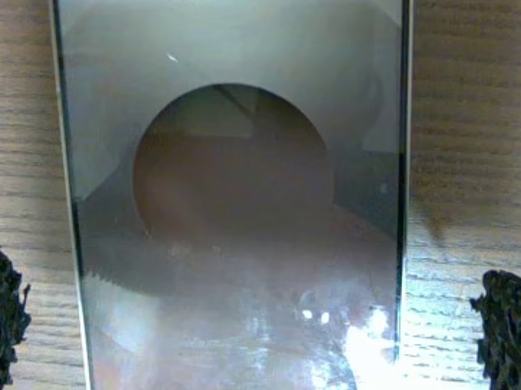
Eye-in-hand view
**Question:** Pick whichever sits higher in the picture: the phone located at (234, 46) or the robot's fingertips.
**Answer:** the phone located at (234, 46)

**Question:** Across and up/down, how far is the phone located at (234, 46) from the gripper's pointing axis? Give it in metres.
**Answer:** left: 0.005 metres; up: 0.045 metres

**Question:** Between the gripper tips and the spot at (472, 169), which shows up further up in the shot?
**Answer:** the spot at (472, 169)

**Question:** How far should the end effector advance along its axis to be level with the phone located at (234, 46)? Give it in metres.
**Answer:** around 0.027 metres

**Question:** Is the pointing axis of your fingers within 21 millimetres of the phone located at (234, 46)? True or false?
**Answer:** false

